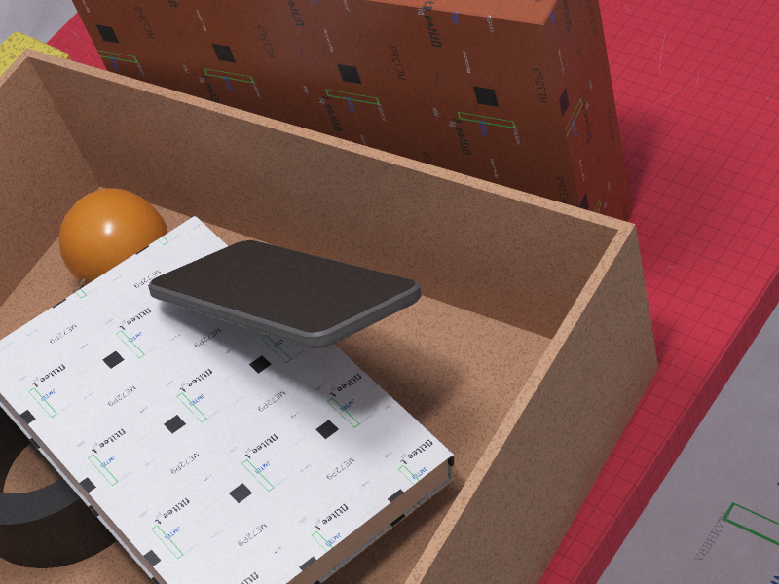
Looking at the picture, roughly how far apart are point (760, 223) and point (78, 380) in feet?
1.267

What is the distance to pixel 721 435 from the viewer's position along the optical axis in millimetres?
1661

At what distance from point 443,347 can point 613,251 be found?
0.535 ft

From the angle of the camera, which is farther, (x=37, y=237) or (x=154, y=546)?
(x=37, y=237)

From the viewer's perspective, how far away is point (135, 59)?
0.882 m

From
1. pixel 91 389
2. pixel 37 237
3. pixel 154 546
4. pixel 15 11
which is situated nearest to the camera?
pixel 154 546

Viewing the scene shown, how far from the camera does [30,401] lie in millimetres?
803

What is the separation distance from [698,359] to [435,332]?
147 millimetres

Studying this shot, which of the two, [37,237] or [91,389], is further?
[37,237]

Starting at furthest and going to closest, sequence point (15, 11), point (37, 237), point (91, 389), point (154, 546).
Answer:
point (15, 11) → point (37, 237) → point (91, 389) → point (154, 546)

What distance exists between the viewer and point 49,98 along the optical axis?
37.23 inches

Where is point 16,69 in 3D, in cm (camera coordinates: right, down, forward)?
(-22.1, -13.1, 91.5)

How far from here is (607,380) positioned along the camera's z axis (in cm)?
76.5

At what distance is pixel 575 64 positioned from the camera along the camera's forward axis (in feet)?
2.504

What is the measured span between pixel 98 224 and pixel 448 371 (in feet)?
0.726

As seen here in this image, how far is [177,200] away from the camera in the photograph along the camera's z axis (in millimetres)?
964

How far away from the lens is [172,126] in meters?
0.892

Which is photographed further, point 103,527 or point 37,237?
point 37,237

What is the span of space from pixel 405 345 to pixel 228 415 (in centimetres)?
12.6

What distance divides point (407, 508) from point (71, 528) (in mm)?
179

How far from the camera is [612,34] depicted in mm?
992

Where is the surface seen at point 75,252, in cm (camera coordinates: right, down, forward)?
(-18.3, -2.3, 90.2)

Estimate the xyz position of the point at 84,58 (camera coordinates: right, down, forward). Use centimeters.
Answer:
(-21.6, -16.5, 109.8)
